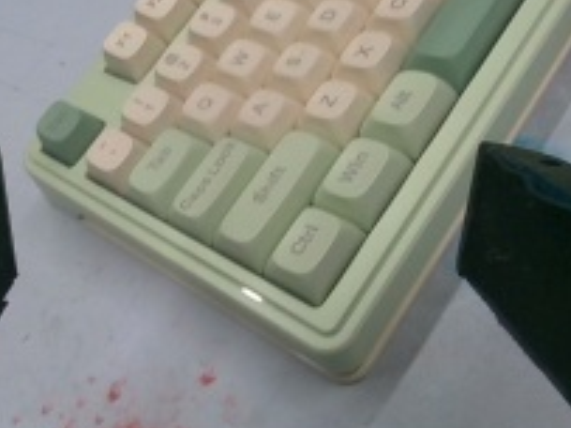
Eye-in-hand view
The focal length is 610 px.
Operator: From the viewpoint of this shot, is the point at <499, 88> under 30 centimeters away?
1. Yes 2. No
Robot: 1
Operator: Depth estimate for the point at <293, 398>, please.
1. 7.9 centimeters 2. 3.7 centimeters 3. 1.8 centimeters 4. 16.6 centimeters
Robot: 4
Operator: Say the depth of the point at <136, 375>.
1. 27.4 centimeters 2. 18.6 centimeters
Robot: 2
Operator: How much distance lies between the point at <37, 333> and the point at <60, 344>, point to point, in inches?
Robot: 0.5 inches
